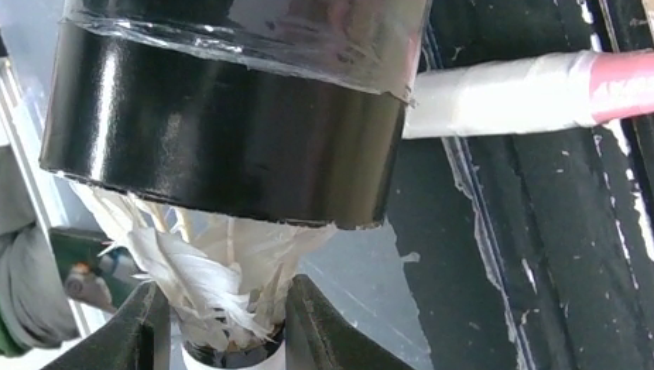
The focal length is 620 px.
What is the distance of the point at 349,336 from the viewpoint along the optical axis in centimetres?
9.9

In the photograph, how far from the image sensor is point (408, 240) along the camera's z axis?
1.001 ft

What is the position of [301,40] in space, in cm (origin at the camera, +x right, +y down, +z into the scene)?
(-0.4, -2.1, 9.3)

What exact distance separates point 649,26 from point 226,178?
7.27 inches

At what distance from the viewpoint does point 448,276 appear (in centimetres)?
29.6

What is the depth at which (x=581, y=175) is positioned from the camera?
0.813 feet

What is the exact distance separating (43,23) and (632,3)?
442 mm

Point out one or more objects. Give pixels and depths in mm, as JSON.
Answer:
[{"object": "white feather shuttlecock", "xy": [219, 285], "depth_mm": 113}]

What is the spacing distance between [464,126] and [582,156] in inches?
1.79

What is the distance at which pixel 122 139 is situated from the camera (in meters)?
0.090

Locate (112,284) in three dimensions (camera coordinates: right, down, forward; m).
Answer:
(-0.194, 0.090, 0.531)

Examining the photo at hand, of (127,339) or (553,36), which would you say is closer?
(127,339)

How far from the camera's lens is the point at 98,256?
529 millimetres

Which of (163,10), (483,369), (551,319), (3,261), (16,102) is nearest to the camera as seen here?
(163,10)

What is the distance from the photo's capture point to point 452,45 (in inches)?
10.40

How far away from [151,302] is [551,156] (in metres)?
0.186

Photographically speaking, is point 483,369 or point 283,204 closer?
point 283,204

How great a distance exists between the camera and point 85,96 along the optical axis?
0.091 metres
